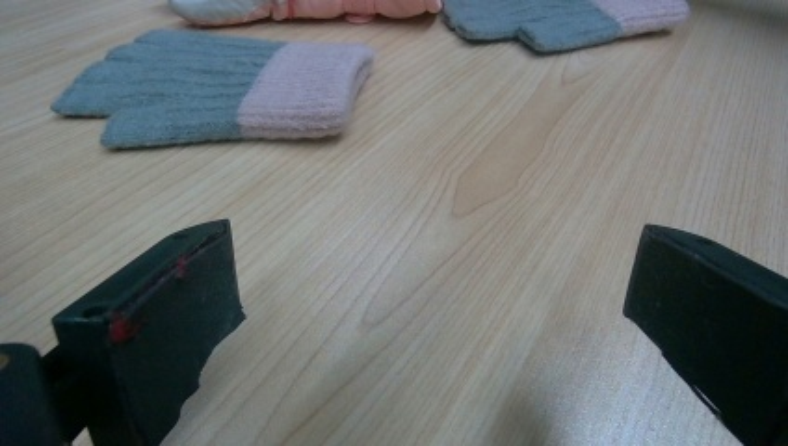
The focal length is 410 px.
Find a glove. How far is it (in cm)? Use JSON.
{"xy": [186, 88], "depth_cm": 21.0}
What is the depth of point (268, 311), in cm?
13.4
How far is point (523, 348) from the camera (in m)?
0.126
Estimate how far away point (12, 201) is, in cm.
16.8
